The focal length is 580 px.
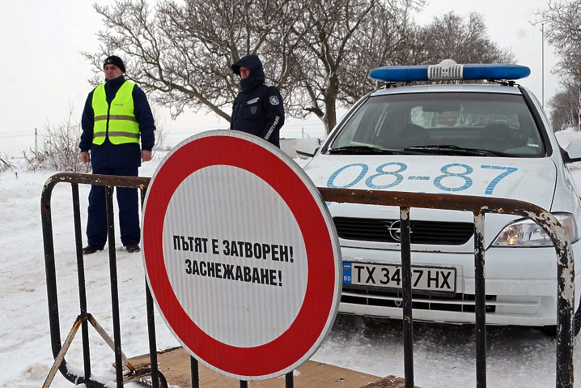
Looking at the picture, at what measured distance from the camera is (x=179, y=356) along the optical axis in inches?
128

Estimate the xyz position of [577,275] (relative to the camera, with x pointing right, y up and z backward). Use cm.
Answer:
(152, -43, -308)

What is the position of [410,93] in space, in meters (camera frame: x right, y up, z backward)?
(0.98, 0.82, -4.74)

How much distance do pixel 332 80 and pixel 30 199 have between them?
59.1 ft

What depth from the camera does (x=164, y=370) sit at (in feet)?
10.1

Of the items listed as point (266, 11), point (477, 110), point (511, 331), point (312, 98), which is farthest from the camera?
point (312, 98)

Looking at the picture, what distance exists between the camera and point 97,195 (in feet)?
19.8

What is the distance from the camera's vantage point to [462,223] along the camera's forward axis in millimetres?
3098

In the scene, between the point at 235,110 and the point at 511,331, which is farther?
the point at 235,110

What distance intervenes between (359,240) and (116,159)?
359cm

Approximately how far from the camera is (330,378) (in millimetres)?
2930

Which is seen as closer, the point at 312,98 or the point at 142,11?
the point at 142,11

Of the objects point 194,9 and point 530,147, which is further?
point 194,9

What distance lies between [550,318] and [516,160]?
1093 mm

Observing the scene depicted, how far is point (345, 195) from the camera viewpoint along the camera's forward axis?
1864 mm

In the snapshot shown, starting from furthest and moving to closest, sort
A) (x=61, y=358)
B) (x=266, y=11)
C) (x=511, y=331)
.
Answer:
(x=266, y=11), (x=511, y=331), (x=61, y=358)

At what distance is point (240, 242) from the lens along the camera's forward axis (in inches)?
75.1

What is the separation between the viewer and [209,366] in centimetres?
205

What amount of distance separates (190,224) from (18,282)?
392 centimetres

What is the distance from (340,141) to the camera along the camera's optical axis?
451 cm

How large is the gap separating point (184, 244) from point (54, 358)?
4.49ft

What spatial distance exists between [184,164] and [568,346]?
4.34 feet

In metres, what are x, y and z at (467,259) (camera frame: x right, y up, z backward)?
(0.92, -0.34, -3.04)
